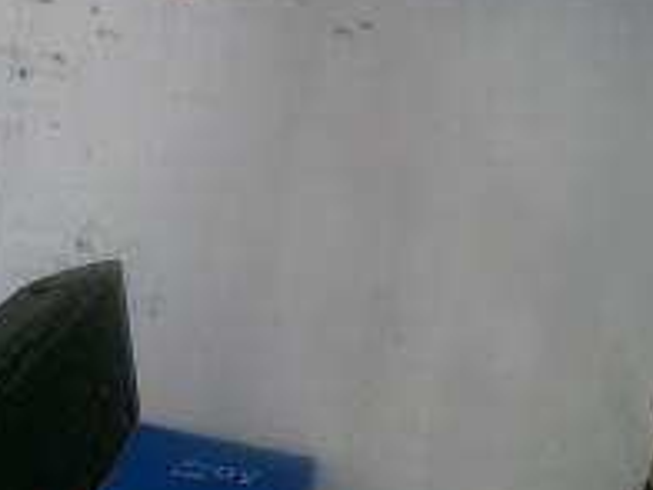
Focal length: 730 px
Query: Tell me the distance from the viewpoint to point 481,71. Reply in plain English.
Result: Estimated at 0.282 m.
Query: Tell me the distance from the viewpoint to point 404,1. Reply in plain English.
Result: Estimated at 0.282 m.
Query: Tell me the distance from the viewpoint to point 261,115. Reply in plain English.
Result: Estimated at 0.299 m.
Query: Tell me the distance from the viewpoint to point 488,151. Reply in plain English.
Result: Estimated at 0.286 m.
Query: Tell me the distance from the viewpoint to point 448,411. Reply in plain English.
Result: Estimated at 0.306 m.
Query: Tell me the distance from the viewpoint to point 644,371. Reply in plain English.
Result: Estimated at 0.290 m.
